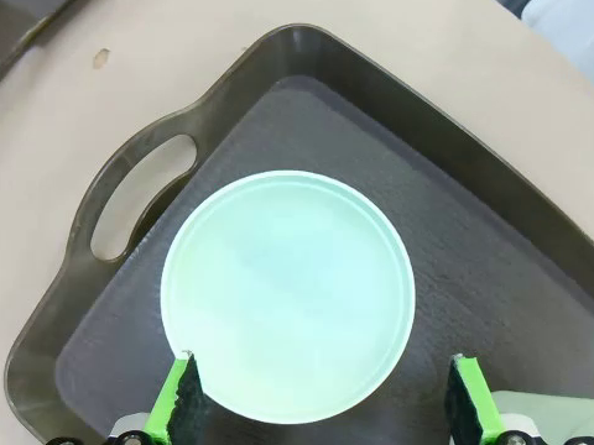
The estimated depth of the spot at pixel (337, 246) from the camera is 20.5 cm.
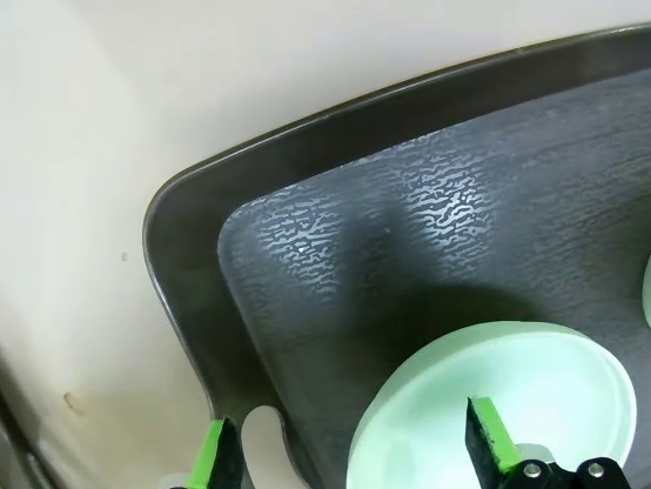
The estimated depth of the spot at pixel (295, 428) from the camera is 18.0 cm.
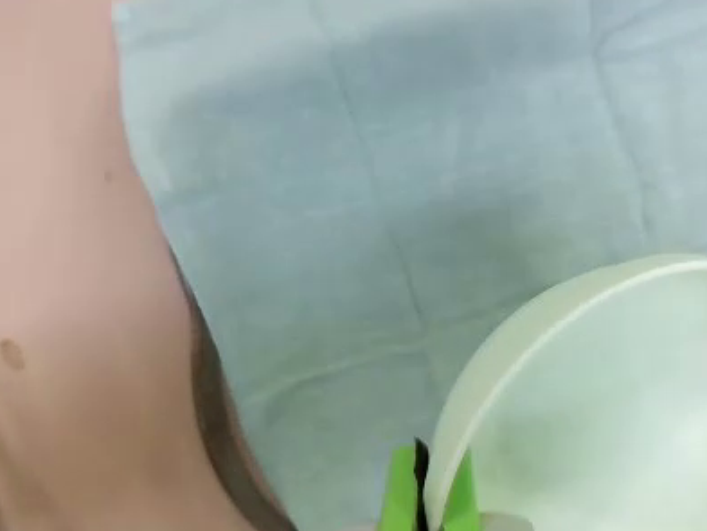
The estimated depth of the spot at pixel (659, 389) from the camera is 15.6 cm.
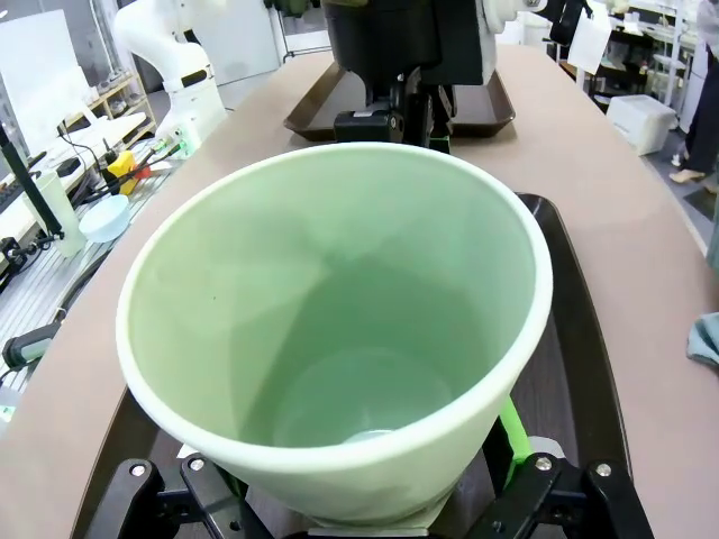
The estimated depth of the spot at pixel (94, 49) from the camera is 266.7 cm.
